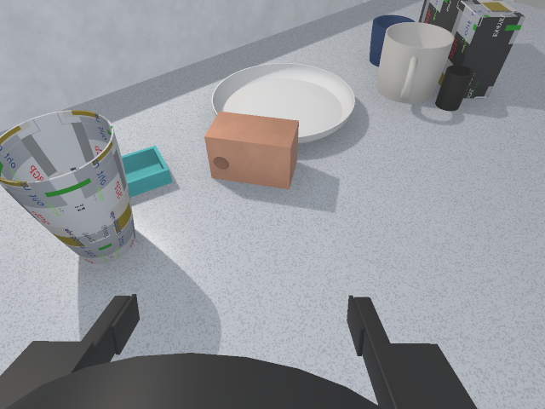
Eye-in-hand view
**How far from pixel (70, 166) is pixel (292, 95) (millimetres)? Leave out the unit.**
339

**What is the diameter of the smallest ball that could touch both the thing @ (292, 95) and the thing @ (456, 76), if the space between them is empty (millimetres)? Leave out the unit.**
129

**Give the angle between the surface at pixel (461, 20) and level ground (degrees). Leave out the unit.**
90

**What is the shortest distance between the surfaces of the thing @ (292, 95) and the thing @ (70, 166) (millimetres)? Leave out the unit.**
168

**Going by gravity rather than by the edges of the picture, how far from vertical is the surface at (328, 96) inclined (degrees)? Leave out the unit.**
89

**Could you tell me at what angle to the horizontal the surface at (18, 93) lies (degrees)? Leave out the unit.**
90

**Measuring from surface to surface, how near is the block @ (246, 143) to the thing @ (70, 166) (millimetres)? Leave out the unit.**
96

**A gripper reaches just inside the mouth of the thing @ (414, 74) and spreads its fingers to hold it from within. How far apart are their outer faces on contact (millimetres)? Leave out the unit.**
91

